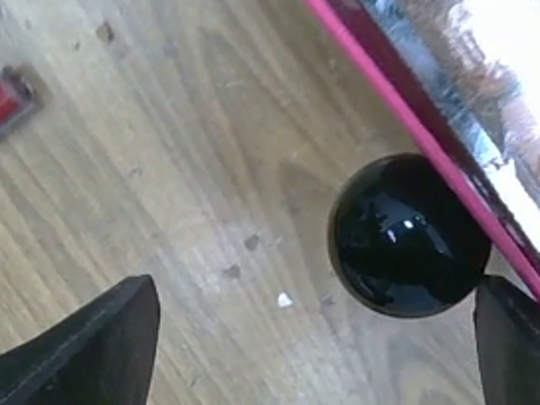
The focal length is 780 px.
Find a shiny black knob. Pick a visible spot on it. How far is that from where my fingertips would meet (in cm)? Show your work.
Where the fingertips would meet: pixel (313, 294), depth ≈ 14.9 cm
Shiny black knob: pixel (408, 247), depth ≈ 13.9 cm
Ahead = object depth − fingertip depth = 13.9 − 14.9 = -1.0 cm
Right of the fingertips ≈ 1.7 cm
Down from the fingertips ≈ -1.0 cm
Total distance = √(ahead² + right² + down²) = √((-1.0)² + 1.7² + (-1.0)²) = 2.2 cm
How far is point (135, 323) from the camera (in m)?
0.13
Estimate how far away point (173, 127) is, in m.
0.23
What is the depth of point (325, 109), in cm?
22.8
